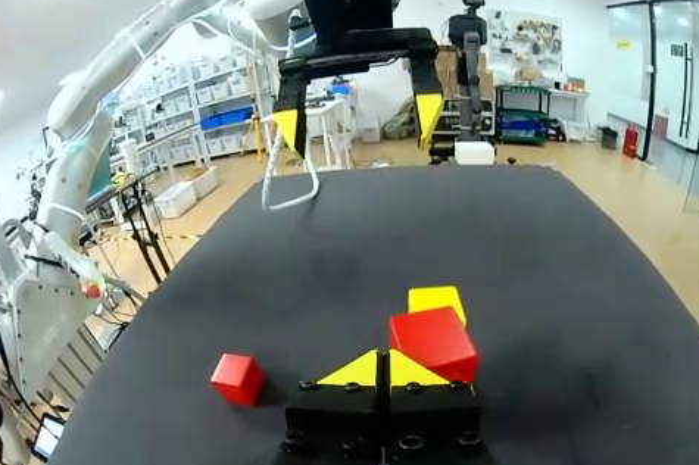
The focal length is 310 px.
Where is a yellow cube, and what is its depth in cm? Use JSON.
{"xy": [433, 296], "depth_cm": 18.4}
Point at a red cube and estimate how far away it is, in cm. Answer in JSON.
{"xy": [236, 377], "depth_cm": 19.7}
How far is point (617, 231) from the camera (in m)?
0.388
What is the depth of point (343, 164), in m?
3.048
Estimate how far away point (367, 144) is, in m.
3.865
